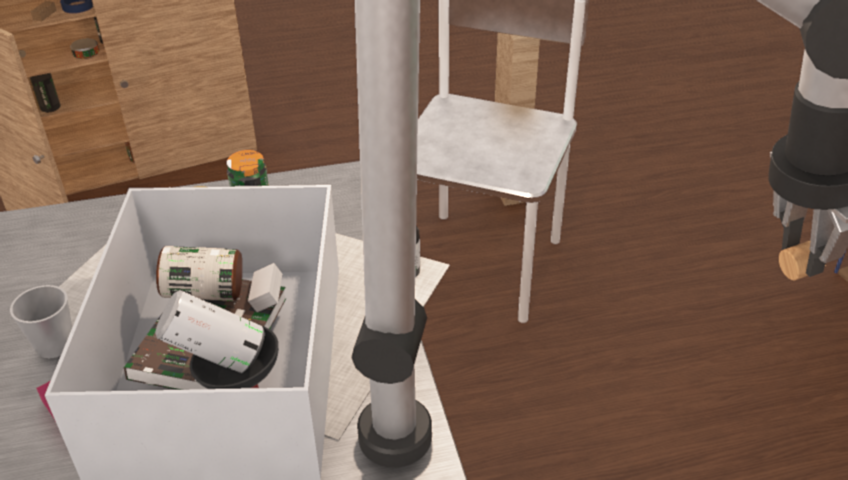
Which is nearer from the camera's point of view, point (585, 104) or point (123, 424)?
point (123, 424)

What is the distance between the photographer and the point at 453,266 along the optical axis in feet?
9.11

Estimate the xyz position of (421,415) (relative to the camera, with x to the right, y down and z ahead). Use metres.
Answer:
(-0.003, 0.229, 1.165)

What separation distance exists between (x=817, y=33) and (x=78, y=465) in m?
0.95

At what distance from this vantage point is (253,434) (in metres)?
1.07

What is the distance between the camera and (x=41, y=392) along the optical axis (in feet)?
3.98

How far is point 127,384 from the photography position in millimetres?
1252

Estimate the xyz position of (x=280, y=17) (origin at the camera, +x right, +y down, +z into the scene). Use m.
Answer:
(-0.667, -1.034, 4.152)

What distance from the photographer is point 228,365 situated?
1.13 meters

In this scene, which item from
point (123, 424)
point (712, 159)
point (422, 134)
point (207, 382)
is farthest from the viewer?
point (712, 159)

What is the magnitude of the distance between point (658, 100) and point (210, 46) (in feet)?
5.69

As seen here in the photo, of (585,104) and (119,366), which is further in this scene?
(585,104)

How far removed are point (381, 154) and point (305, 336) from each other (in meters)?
0.53

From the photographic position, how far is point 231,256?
1.26 meters

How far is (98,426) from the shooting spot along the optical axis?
1055 millimetres

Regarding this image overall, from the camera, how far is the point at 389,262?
0.95 meters

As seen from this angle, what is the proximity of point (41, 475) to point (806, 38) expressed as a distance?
1.01 metres
